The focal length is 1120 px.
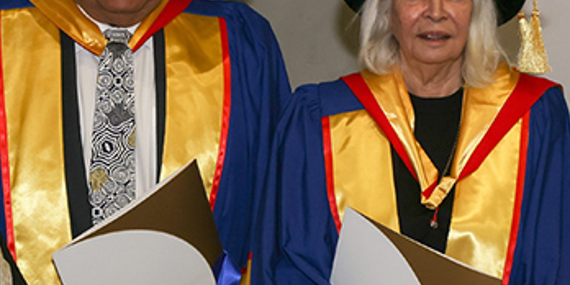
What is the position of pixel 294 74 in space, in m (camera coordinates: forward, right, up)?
(4.65, 0.04, 0.28)

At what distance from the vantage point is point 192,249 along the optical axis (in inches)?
105

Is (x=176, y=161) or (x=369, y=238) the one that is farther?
(x=176, y=161)

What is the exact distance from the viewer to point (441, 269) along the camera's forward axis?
2.38m

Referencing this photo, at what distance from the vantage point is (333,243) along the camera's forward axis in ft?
8.67

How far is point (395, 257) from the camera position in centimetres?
240

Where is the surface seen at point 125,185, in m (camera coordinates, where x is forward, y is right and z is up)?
(2.88, -0.41, -0.11)

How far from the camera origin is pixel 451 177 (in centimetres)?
263

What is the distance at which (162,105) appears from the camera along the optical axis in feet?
9.65

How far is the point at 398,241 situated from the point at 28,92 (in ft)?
3.60

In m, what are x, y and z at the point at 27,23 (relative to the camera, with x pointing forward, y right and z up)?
(2.98, -0.69, 0.32)

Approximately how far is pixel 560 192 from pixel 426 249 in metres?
0.49

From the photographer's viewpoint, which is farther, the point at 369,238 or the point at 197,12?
the point at 197,12

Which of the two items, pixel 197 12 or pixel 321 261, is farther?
pixel 197 12

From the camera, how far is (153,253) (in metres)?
2.55

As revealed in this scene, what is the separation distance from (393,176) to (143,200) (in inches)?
23.7

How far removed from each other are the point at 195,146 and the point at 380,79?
0.53m

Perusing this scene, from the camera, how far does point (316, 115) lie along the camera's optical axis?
108 inches

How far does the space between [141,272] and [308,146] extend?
1.65 ft

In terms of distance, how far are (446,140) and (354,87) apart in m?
0.26

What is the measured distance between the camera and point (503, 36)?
4121 mm
